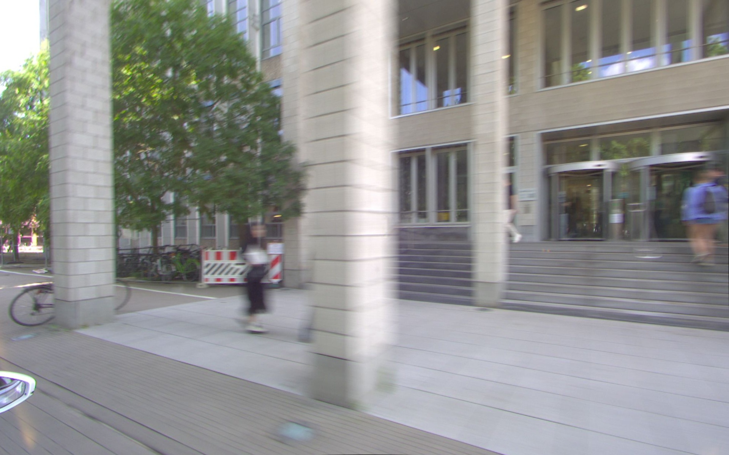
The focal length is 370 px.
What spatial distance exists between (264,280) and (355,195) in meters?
2.89

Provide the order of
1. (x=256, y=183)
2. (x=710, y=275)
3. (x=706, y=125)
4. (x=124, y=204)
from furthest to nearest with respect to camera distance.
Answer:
(x=706, y=125)
(x=124, y=204)
(x=256, y=183)
(x=710, y=275)

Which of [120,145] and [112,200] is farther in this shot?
[120,145]

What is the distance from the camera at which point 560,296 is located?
7.45 metres

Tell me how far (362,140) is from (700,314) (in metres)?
6.78

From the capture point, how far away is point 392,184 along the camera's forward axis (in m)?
3.37

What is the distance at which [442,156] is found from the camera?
1711 centimetres

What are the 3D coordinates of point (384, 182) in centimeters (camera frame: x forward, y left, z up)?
(347, -18, 46)

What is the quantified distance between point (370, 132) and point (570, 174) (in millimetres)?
11541

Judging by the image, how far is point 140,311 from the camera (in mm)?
7412

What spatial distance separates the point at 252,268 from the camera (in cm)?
544

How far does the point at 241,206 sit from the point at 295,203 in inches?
59.4

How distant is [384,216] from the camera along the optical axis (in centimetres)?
346

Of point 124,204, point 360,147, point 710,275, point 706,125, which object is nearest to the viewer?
point 360,147

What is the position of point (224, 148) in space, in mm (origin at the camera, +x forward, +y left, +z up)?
(9963, 3767, 2226)

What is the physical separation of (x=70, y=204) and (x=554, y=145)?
1571cm

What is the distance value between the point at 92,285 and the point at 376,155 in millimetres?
5595

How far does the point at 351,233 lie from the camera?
308 centimetres

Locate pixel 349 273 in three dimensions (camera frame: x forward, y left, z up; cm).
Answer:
(308, 13, -31)

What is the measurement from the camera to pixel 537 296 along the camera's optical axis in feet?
24.8

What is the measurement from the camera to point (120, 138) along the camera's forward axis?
9505 mm

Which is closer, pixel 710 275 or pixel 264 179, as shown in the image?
pixel 710 275

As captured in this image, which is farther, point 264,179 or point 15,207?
point 15,207
